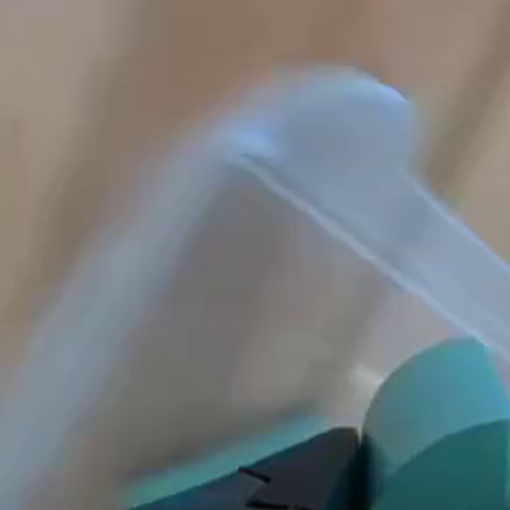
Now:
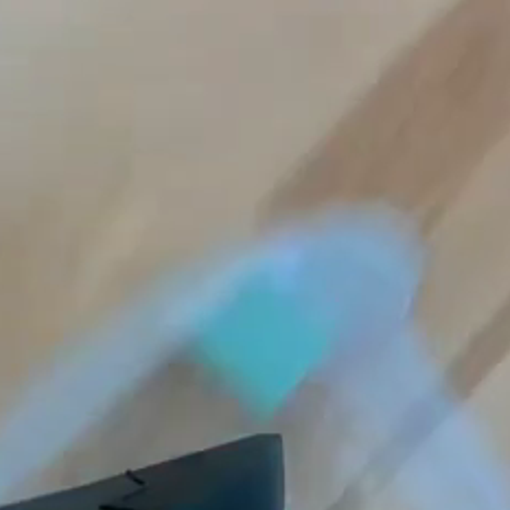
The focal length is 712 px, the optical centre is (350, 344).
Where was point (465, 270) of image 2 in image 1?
[422, 16]
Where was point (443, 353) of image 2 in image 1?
[419, 131]
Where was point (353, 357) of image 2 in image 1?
[305, 163]
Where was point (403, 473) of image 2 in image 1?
[406, 287]
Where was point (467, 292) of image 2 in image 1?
[432, 45]
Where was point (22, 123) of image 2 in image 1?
out of view
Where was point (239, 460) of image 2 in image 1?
on the gripper
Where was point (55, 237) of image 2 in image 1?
out of view
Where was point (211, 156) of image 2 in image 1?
out of view
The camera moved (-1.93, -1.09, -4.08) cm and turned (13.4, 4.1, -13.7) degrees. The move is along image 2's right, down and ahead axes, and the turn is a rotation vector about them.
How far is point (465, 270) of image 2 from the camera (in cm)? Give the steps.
In image 1: (422, 16)
Lens distortion: small
With the camera's turn undone = (422, 16) rotated by (-13.4, -4.1, 13.7) degrees = (419, 219)
Disparity in y = 219 - 270 = -51 px
Pixels from centre = 219 - 344 = -125 px
Depth = (focal length × move down - pixels from centre × move ahead) / disparity = (712 × (-1.09) - (-125) × (-4.08)) / (-51) = (-776.08 - 510) / (-51) = -1286.08 / (-51) = 25.2 cm
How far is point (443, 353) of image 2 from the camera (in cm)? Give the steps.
In image 1: (419, 131)
Lens distortion: small
With the camera's turn undone = (419, 131) rotated by (-13.4, -4.1, 13.7) degrees = (393, 318)
Disparity in x = 393 - 443 = -50 px
Pixels from centre = 393 - 350 = 43 px
Depth = (focal length × move right - pixels from centre × move ahead) / disparity = (712 × (-1.93) - 43 × (-4.08)) / (-50) = (-1374.16 - (-175.44)) / (-50) = -1198.72 / (-50) = 24.0 cm
